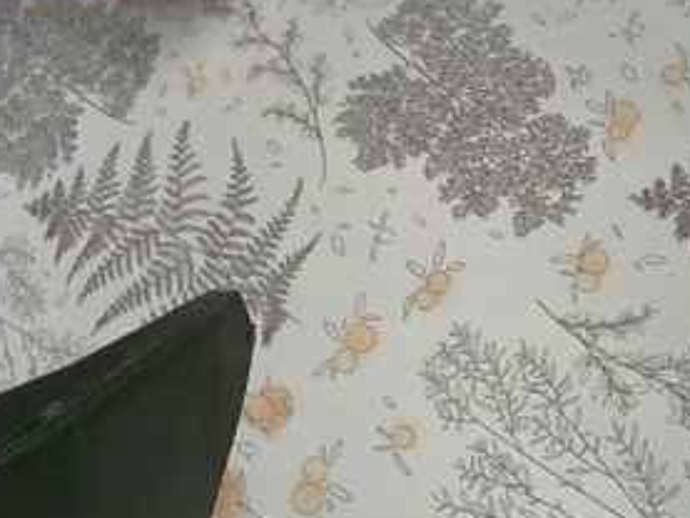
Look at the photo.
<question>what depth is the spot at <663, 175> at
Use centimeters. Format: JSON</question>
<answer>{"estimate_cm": 34.5}</answer>
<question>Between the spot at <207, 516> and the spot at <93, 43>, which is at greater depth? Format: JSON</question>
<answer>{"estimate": "spot at <93, 43>"}</answer>
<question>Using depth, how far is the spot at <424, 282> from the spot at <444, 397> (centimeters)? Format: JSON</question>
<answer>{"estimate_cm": 4.5}</answer>
